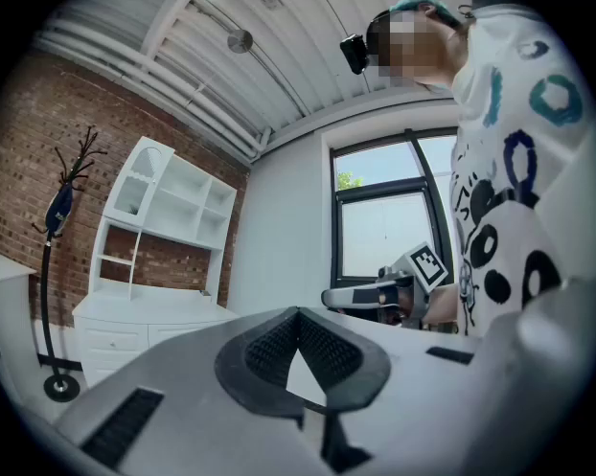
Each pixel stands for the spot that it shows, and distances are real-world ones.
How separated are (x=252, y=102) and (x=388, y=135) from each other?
1661 millimetres

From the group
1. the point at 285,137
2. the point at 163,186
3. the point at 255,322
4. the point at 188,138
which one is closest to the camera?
the point at 255,322

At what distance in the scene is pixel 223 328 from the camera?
68 millimetres

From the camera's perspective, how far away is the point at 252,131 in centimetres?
171.0

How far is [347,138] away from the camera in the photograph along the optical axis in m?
1.465

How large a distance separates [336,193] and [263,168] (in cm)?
108.4

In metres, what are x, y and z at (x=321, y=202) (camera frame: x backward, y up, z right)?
(-1.220, 0.307, 0.203)

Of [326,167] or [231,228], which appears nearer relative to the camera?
[326,167]

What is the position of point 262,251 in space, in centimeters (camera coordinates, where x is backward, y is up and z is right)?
(-142.7, -13.6, -36.1)

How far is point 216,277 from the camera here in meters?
1.224

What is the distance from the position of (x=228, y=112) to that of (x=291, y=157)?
3.389 feet

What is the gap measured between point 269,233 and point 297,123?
1.429m

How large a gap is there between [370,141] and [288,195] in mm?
1197

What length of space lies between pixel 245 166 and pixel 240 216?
31.55 inches

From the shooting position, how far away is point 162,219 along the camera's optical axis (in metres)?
0.979

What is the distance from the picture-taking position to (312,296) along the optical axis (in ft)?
3.451

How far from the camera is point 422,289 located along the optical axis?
15.6 cm

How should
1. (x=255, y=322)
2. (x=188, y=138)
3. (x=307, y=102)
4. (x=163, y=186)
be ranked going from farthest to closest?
(x=307, y=102), (x=188, y=138), (x=163, y=186), (x=255, y=322)

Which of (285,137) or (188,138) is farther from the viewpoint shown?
(285,137)

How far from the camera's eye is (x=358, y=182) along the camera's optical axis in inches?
55.05

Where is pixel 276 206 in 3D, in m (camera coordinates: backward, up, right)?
(-1.493, 0.334, -0.227)

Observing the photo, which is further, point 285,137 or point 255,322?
point 285,137

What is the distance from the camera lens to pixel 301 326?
3.88 inches
